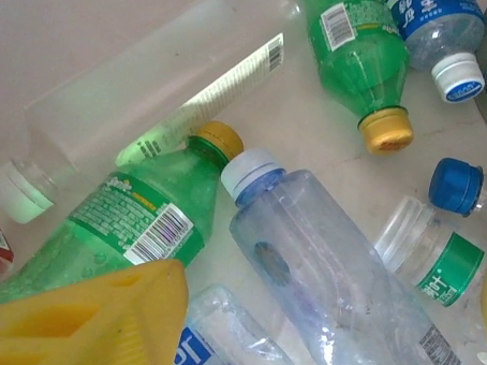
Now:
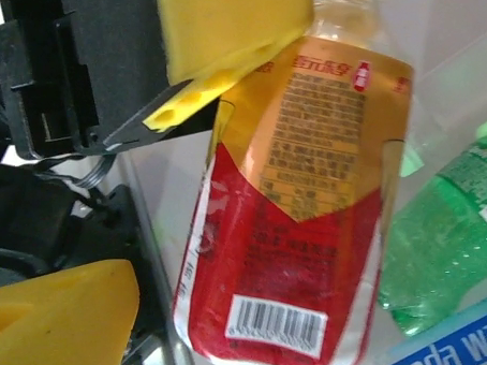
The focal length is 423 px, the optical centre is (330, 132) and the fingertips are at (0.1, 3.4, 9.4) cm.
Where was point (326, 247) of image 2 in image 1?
out of view
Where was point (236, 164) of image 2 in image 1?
out of view
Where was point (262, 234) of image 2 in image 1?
out of view
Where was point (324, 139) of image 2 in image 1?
out of view
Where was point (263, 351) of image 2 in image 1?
out of view
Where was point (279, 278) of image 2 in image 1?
out of view
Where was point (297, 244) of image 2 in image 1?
out of view
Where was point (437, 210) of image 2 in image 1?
[70, 264]
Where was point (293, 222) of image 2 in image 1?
out of view
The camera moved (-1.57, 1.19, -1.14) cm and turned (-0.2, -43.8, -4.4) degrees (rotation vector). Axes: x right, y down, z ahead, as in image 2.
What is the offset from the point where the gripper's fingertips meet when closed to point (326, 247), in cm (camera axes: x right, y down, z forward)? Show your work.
In image 1: out of view, so can't triangulate
Estimated depth ≈ 10.2 cm
Right of the camera = (x − centre x) × depth / focal length = (326 − 330) × 10.2 / 423 = -0.1 cm
Down from the camera = (y − centre y) × depth / focal length = (247 − 132) × 10.2 / 423 = 2.8 cm
Offset = (right, down, depth) − fingertips = (-0.1, 2.8, 10.2) − (0.1, 3.4, 9.4) = (-0.2, -0.6, 0.8) cm
Would the fingertips close on that exact spot? maybe
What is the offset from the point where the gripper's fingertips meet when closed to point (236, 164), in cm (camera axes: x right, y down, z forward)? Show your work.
In image 1: out of view, so can't triangulate
Estimated depth ≈ 10.6 cm
Right of the camera = (x − centre x) × depth / focal length = (236 − 330) × 10.6 / 423 = -2.4 cm
Down from the camera = (y − centre y) × depth / focal length = (164 − 132) × 10.6 / 423 = 0.8 cm
Offset = (right, down, depth) − fingertips = (-2.4, 0.8, 10.6) − (0.1, 3.4, 9.4) = (-2.5, -2.6, 1.2) cm
Would the fingertips close on that exact spot? no
